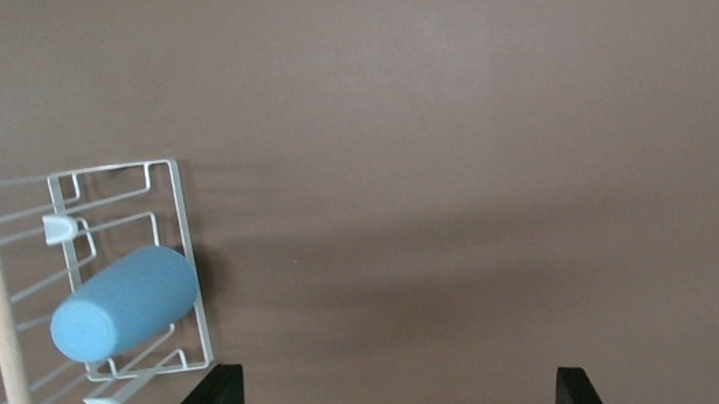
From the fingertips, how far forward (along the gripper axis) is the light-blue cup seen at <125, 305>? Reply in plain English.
27.3 cm.
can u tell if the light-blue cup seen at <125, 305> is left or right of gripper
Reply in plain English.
Pretty sure it's left.
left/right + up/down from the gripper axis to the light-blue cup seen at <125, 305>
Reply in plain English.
Go 25.2 cm left and 7.0 cm down.
